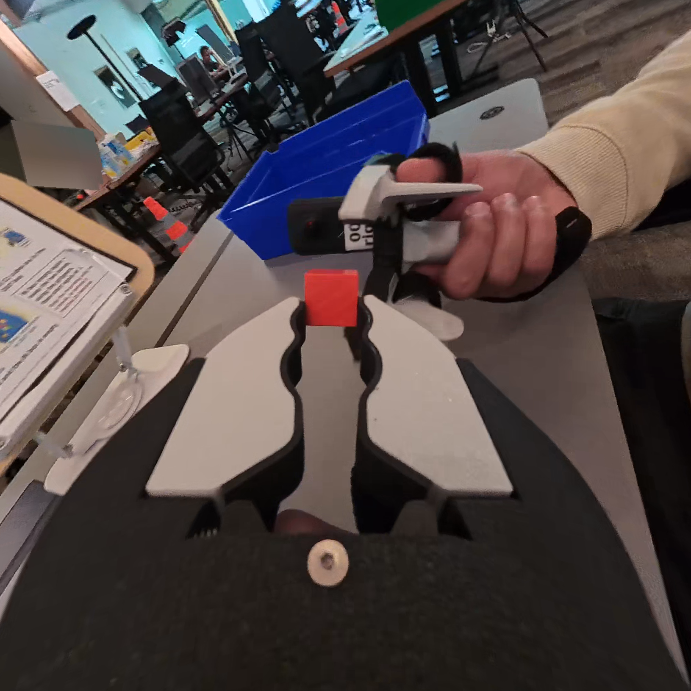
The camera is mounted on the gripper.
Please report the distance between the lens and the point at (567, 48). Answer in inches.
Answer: 81.1
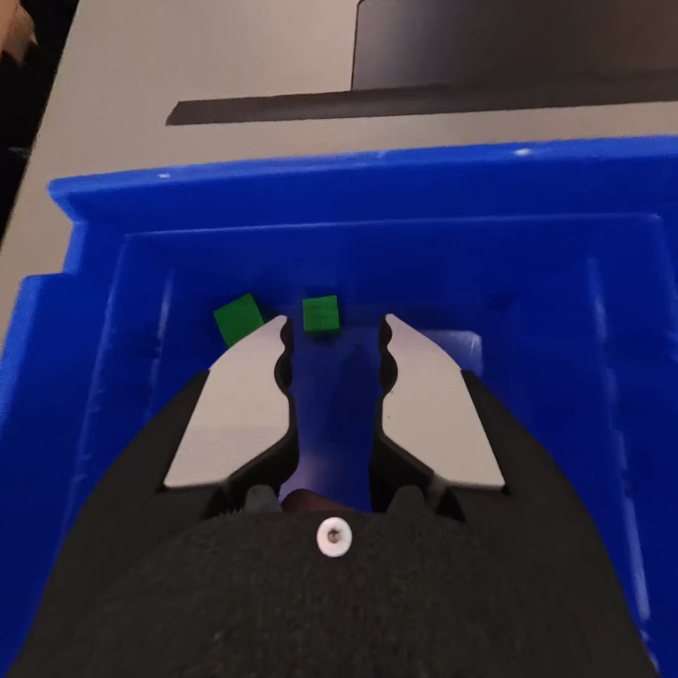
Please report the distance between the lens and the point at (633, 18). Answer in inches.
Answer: 7.9
